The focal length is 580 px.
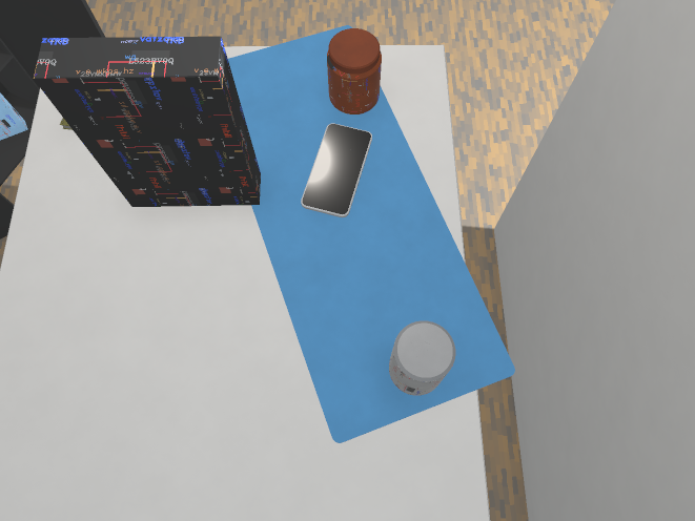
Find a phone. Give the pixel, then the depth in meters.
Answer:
(336, 170), 0.894 meters

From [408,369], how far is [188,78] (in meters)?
0.402

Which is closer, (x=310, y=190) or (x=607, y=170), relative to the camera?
(x=310, y=190)

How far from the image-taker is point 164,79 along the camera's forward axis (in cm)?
61.5

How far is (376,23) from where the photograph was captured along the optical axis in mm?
2025

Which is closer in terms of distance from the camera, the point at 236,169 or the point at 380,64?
the point at 236,169

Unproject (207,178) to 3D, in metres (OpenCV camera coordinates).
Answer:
(-0.192, -0.114, 0.805)

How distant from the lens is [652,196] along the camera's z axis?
819mm

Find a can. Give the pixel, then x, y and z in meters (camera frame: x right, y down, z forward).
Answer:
[421, 357], at (0.087, 0.114, 0.682)

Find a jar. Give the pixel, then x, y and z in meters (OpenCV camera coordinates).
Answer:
(353, 70), at (0.009, -0.275, 0.843)

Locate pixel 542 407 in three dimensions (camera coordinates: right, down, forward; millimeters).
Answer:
(444, 335, 1314)

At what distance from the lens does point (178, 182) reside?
0.814 metres

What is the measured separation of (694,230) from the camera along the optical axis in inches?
28.31

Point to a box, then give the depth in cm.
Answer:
[156, 117], 67.5 cm

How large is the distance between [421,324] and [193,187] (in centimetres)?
37.8

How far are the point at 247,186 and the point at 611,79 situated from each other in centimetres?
61.6

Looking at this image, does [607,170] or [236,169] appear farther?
[607,170]

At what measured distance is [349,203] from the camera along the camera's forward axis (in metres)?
0.873

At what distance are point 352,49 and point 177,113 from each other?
1.000 feet

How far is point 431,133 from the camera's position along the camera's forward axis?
928 mm

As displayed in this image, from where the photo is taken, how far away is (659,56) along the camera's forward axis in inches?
31.25
